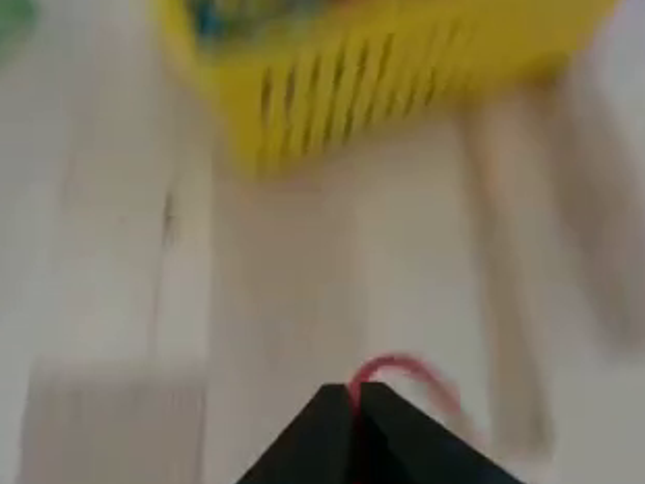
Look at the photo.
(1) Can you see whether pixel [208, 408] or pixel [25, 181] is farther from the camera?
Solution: Pixel [25, 181].
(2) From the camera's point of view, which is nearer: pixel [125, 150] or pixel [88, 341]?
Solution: Pixel [88, 341].
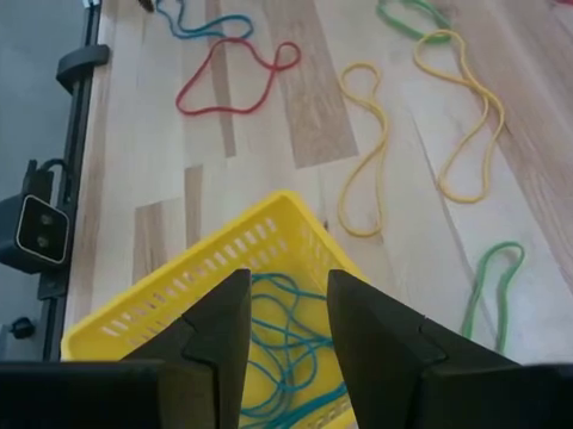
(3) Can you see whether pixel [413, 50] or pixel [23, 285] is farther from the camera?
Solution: Pixel [23, 285].
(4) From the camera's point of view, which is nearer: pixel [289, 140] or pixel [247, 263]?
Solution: Pixel [247, 263].
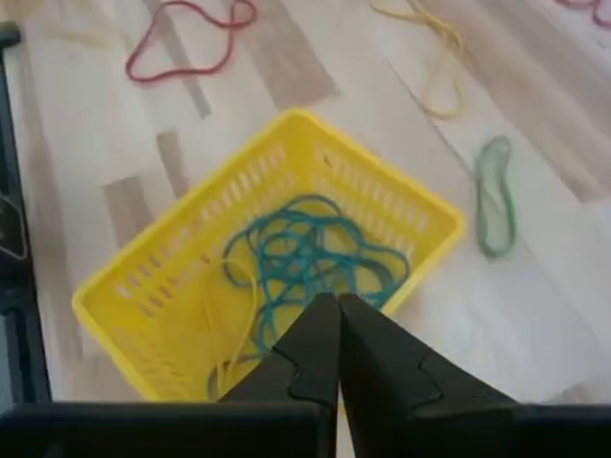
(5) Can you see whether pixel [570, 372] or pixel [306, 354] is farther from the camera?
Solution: Pixel [570, 372].
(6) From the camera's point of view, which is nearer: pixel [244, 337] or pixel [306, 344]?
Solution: Pixel [306, 344].
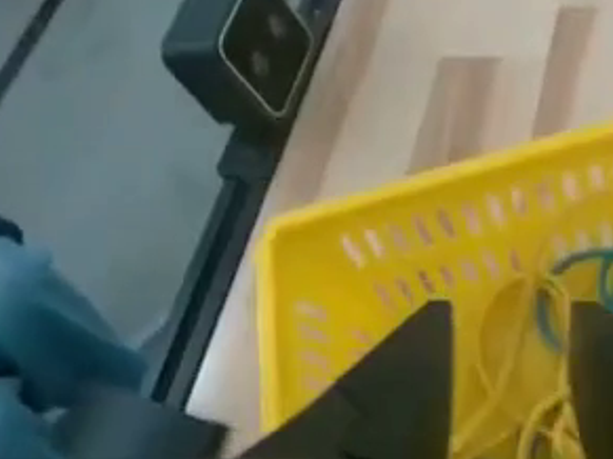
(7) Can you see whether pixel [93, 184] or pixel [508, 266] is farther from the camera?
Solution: Pixel [93, 184].
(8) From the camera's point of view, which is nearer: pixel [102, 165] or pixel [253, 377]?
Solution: Pixel [253, 377].
